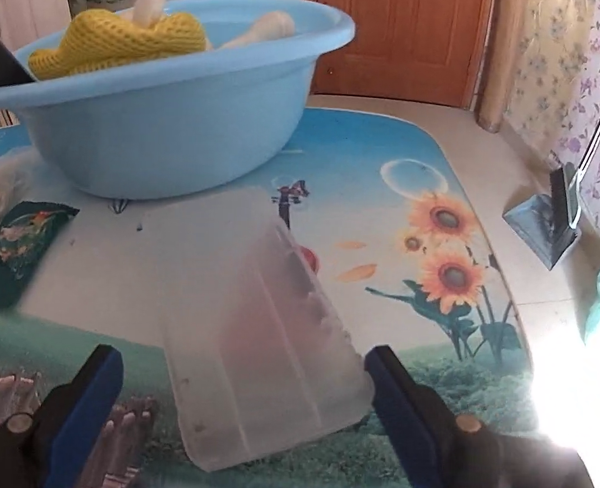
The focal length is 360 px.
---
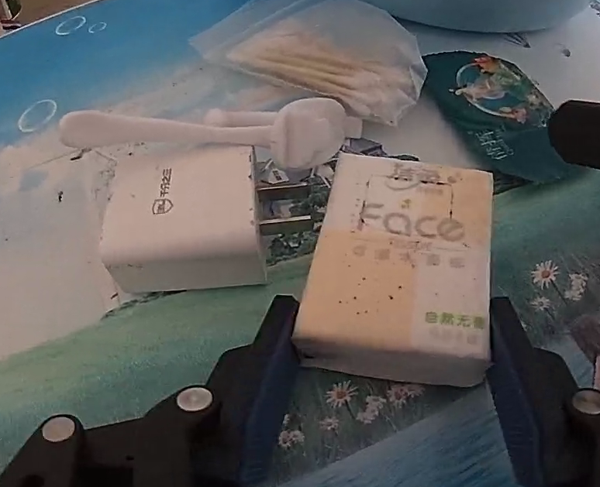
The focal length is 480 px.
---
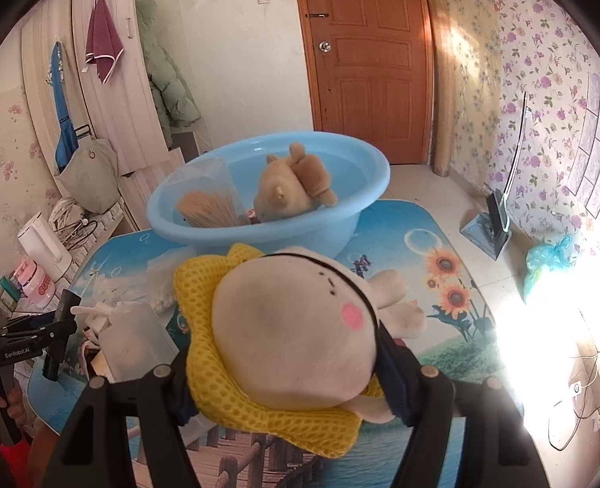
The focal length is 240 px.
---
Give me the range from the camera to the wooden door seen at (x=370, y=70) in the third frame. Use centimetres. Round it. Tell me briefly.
About 123 cm from the camera.
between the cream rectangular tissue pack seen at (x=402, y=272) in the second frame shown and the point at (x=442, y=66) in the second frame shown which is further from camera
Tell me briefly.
the point at (x=442, y=66) in the second frame shown
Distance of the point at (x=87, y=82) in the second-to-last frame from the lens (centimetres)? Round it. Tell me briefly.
Maybe 20 cm.
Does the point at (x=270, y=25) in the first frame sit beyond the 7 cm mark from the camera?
Yes
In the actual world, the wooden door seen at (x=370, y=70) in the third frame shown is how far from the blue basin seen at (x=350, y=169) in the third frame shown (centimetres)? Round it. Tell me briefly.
Roughly 146 cm in a straight line.
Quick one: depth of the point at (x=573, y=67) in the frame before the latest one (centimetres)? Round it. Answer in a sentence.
The camera is 20 cm from the point at (x=573, y=67) in the frame before the latest one.
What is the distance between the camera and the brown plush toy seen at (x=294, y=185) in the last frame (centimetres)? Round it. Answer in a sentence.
It's 15 cm away.
